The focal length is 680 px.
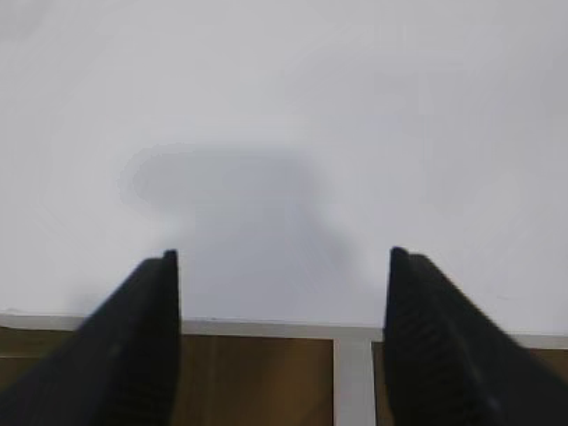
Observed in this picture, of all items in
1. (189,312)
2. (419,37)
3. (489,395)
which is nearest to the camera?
(489,395)

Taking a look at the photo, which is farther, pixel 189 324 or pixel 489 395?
pixel 189 324

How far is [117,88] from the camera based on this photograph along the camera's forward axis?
400mm

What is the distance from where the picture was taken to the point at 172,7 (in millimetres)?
437

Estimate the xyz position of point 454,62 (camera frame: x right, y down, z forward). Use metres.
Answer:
(0.108, -0.095, 0.427)

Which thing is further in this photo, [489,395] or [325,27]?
[325,27]

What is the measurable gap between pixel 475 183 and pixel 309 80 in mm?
116

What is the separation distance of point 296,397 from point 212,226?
0.812 meters

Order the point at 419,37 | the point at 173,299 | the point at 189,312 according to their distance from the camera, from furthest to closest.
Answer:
the point at 419,37 → the point at 189,312 → the point at 173,299

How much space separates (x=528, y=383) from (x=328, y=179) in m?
0.297

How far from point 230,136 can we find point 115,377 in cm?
31.0

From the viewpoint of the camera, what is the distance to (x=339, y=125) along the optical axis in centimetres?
39.6

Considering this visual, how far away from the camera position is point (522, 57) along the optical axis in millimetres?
433

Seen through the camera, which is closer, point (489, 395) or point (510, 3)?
point (489, 395)

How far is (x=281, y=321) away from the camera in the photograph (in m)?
0.331

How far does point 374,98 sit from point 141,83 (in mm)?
140

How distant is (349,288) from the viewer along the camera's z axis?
1.122ft

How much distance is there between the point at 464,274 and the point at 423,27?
178mm

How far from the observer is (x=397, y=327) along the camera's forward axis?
0.114 meters

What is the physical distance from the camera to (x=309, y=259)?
35.0cm

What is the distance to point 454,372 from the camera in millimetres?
85

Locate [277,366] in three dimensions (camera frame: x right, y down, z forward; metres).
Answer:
(-0.011, 0.248, 1.139)

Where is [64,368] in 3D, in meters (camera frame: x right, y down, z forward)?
(-0.026, 0.018, 0.085)
